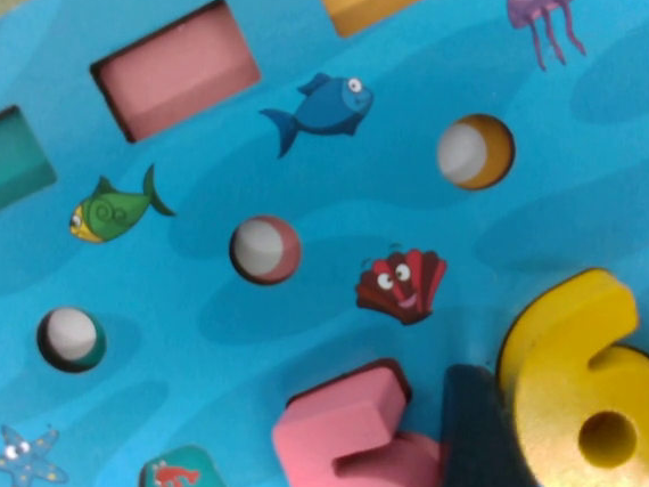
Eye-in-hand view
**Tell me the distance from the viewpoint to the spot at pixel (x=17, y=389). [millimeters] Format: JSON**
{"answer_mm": 128}

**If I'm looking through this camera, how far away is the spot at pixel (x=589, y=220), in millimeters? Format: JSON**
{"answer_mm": 116}

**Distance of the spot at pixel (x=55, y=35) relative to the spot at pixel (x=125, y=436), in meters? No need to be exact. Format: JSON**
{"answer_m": 0.07}

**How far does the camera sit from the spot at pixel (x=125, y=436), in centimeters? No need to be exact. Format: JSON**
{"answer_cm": 13}

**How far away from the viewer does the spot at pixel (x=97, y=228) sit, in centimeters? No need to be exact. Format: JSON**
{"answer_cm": 12}

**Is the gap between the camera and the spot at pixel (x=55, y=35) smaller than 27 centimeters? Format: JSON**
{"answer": true}

